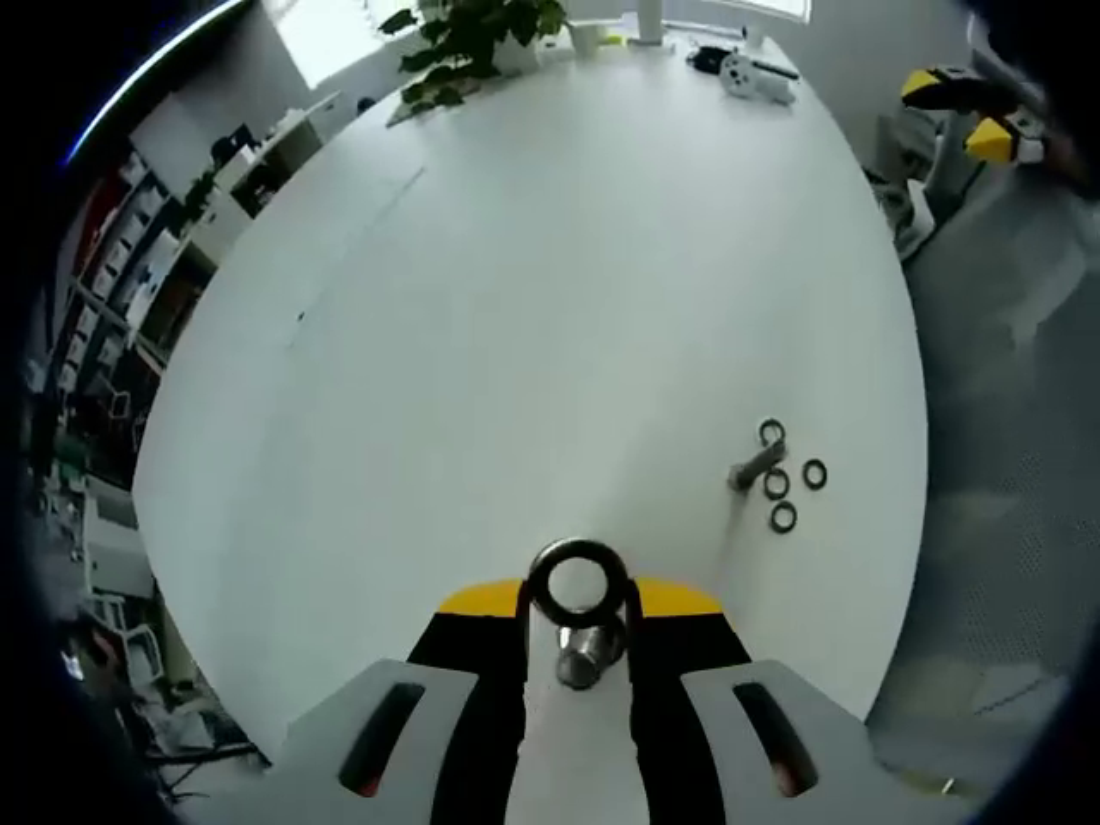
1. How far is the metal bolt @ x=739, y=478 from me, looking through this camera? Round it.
Around 7 inches.
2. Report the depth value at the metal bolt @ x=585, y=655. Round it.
Around 5 inches.
